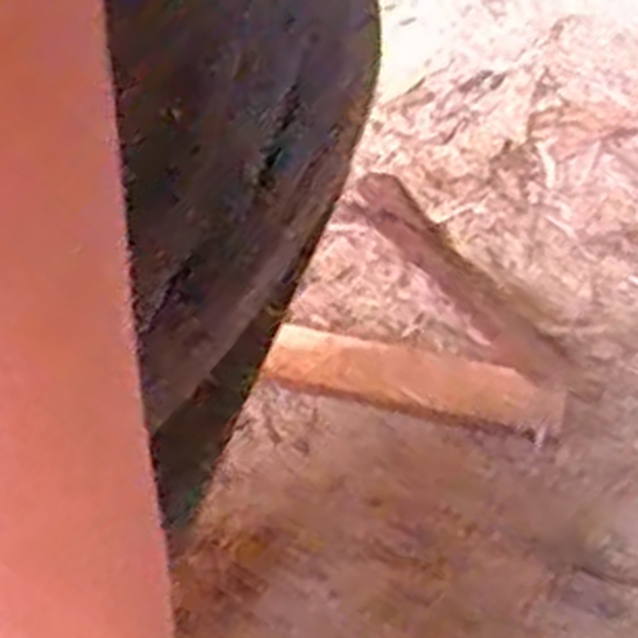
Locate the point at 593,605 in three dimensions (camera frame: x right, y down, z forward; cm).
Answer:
(13.9, 14.6, 61.5)

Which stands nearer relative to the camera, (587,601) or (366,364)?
(587,601)

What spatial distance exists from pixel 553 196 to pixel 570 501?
262 millimetres

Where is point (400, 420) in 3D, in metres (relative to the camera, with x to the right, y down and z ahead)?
(0.048, 0.060, 0.717)

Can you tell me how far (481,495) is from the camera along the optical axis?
676mm

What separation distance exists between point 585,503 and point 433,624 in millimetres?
115

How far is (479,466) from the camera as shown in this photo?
2.261ft

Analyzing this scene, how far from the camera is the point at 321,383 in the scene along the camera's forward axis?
2.416 ft

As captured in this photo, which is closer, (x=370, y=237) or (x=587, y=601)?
(x=587, y=601)

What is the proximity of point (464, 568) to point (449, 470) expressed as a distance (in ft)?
0.220

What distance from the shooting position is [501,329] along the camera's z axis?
767mm

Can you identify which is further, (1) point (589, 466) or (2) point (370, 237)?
(2) point (370, 237)

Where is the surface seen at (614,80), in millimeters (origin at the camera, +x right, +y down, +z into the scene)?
(227, -184, 931)

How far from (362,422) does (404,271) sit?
0.144m

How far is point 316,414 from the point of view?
2.375ft

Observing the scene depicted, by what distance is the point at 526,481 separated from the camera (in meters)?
0.681

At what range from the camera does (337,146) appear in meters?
0.352

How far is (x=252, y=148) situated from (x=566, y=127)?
1.869 ft

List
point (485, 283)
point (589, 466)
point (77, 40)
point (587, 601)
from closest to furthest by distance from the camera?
point (77, 40), point (587, 601), point (589, 466), point (485, 283)

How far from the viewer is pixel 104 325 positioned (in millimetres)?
236

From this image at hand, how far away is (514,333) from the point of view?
76.3 centimetres

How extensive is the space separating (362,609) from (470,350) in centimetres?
19.3

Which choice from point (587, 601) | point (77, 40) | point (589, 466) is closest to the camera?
point (77, 40)
